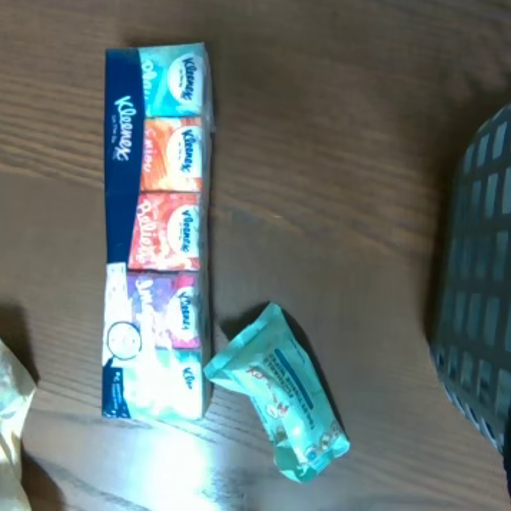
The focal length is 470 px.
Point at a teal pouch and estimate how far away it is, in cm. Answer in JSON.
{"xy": [261, 368], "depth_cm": 32.8}
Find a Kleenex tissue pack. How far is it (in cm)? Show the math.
Pixel: (156, 93)
Opposite edges: (155, 417), (159, 46)
Size in pixels = √((159 − 155)² + (417 − 46)²) = 371 px
Actual size ≈ 26.4 cm
Depth = focal length × actual size ÷ size in pixels = 470 × 26.4 ÷ 371 = 33.4 cm
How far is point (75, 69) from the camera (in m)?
0.394
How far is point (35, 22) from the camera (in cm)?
39.8
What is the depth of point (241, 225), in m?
0.382
